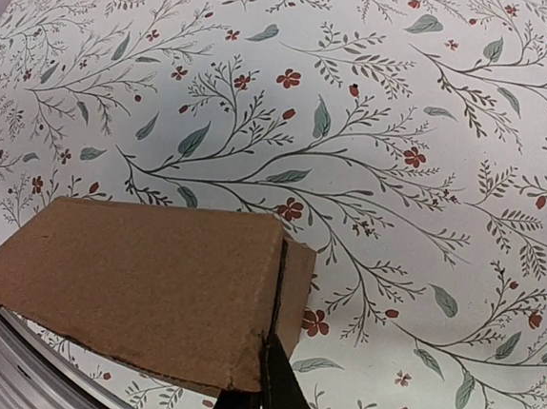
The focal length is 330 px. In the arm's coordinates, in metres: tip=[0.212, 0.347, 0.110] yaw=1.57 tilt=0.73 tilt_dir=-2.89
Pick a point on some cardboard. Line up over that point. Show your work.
Cardboard: at (164, 290)
Where the gripper would land: (259, 347)
Error right in the image ~ -0.020 m
Error up in the image ~ 0.020 m
Image right, in the arm's axes = (cos(yaw), sin(yaw)) = (cos(1.57), sin(1.57)) = (0.001, 1.000)
Image up, in the arm's axes = (-sin(yaw), cos(yaw)) = (-1.000, 0.001)
Move = error right * image right + error up * image up = -0.020 * (0.001, 1.000) + 0.020 * (-1.000, 0.001) = (-0.020, -0.020) m
New position = tip + move = (0.212, 0.347) + (-0.020, -0.020) = (0.192, 0.327) m
Length of the move = sqrt((-0.020)**2 + (-0.020)**2) = 0.028 m
Lined up already (within 0.02 m)? 0.028 >= 0.02, so no
